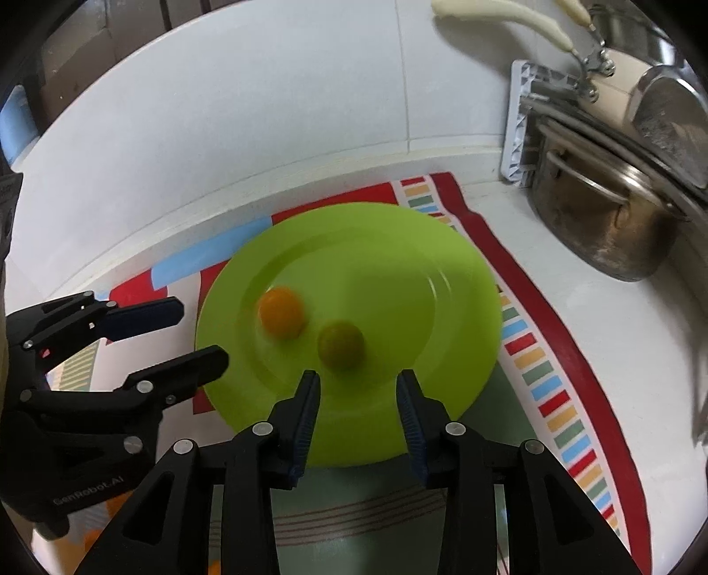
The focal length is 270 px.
Does the camera see the spot at (x=230, y=175) from a shorter distance than the spot at (x=421, y=400)?
[a] Yes
[b] No
Answer: [b]
From where this photo was taken, how far away is the spot at (x=215, y=151)?
[a] 68.1 cm
[b] 124.5 cm
[c] 37.3 cm
[d] 20.4 cm
Answer: [d]
Compared with the spot at (x=405, y=124), is the spot at (x=312, y=326) farther from the camera?
[a] No
[b] Yes
Answer: [a]
Checking: how far is the spot at (x=421, y=400) from the spot at (x=215, y=151)?
[a] 48.9 cm
[b] 26.5 cm
[c] 90.4 cm
Answer: [b]
Work out how far the spot at (x=314, y=266) is from the camera's viewpoint.
[a] 22.3 cm
[b] 10.4 cm
Answer: [a]
Estimate the real-world distance between the spot at (x=562, y=235) and the spot at (x=312, y=326).
[a] 25.2 cm
[b] 12.1 cm
Answer: [a]
If you stretched a string from the spot at (x=405, y=124) straight to the spot at (x=230, y=175), how long would it be?
[a] 6.1 cm
[b] 10.7 cm
[c] 18.7 cm
Answer: [c]
